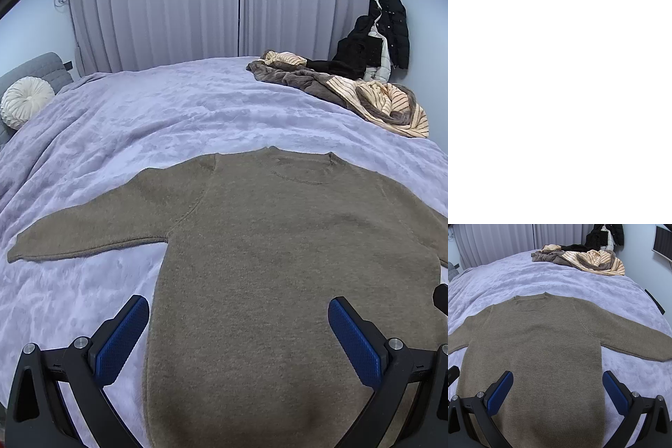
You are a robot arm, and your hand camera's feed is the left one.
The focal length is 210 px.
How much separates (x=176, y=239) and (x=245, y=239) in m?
0.094

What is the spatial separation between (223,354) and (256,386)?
0.049m

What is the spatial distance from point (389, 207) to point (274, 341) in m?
0.309

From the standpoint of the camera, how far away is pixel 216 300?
0.235 meters

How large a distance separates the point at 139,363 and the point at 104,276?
0.444 feet

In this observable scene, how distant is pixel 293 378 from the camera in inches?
6.47

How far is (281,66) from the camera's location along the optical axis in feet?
2.479

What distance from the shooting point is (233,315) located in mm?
219

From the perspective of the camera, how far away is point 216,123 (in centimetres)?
48.6

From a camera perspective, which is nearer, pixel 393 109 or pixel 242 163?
pixel 242 163

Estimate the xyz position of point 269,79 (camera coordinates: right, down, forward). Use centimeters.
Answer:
(16.5, -55.6, 67.5)

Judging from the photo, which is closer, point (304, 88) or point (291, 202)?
point (291, 202)

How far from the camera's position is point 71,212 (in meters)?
0.352

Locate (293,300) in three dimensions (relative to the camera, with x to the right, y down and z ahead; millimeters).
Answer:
(77, 86, 222)

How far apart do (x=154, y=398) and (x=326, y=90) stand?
85.2 centimetres

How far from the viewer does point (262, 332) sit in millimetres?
202

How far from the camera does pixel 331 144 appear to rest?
0.403m

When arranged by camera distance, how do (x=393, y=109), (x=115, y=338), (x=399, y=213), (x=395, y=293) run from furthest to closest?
1. (x=393, y=109)
2. (x=399, y=213)
3. (x=395, y=293)
4. (x=115, y=338)

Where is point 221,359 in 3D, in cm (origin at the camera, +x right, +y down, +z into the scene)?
(-0.4, 13.8, 18.9)

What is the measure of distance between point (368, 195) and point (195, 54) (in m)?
1.747

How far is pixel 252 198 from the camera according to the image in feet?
1.094

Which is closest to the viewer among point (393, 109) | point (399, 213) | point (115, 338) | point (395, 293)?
point (115, 338)

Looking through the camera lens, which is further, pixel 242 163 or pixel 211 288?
pixel 242 163
